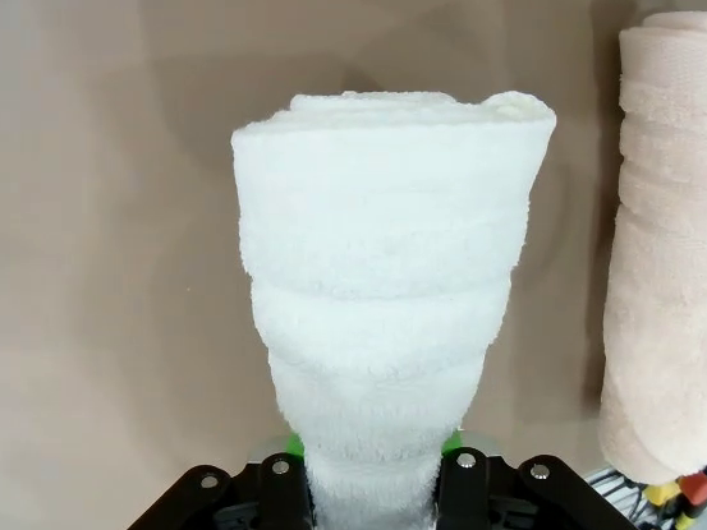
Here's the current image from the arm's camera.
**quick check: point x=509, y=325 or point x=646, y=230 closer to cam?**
point x=646, y=230

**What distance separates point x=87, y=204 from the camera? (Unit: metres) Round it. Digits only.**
0.16

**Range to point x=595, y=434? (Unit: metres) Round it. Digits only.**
0.23

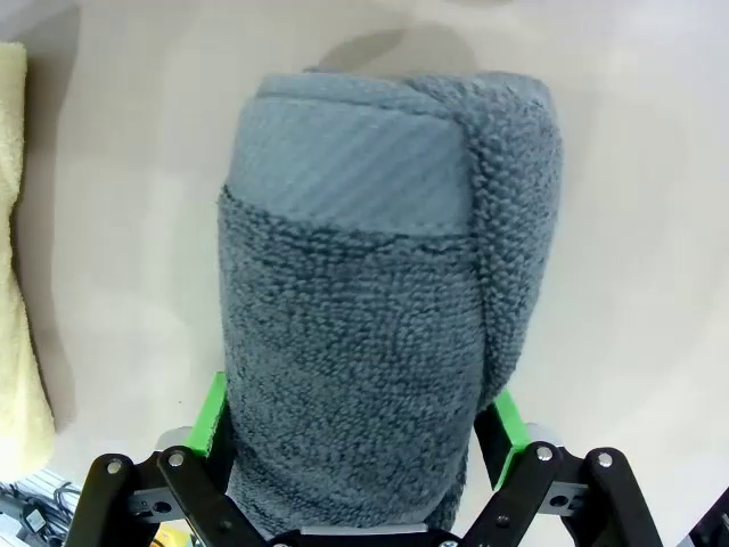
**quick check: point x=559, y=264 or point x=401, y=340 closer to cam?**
point x=401, y=340

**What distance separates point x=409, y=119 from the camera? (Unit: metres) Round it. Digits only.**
0.07

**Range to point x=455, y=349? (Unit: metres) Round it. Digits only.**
0.09

